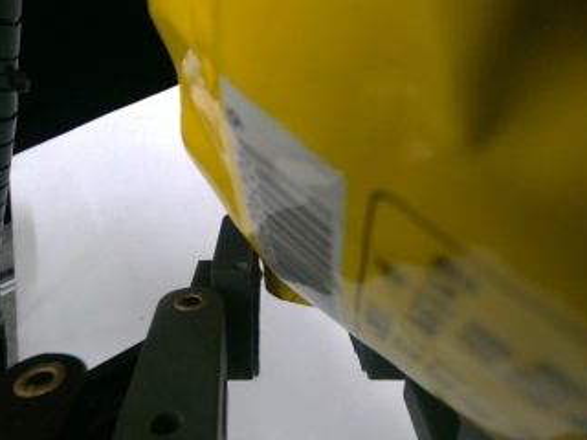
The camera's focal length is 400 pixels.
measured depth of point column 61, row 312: 9.5 in
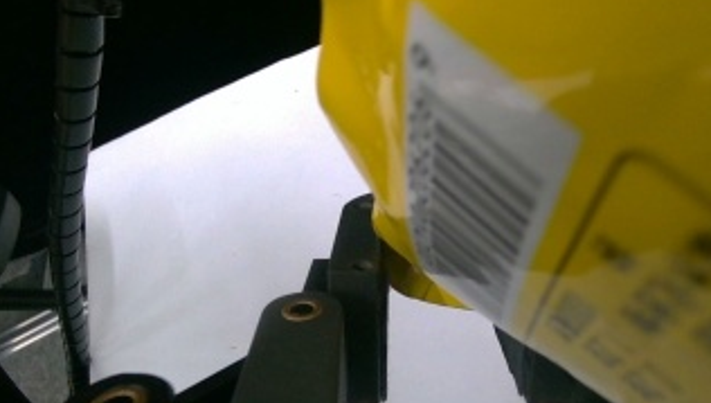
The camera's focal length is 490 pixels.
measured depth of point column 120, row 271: 12.3 in
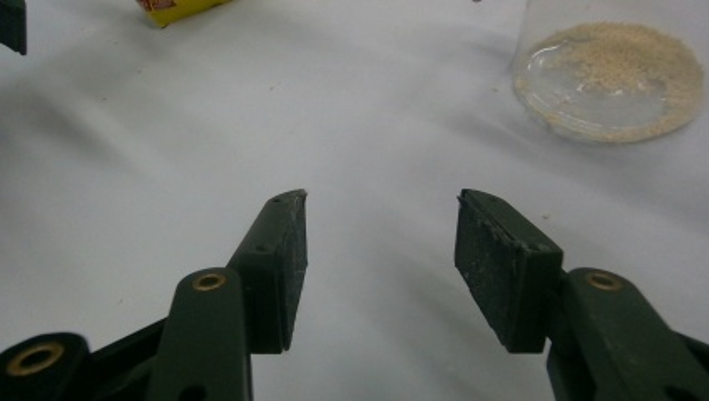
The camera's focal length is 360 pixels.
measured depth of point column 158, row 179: 7.5 in
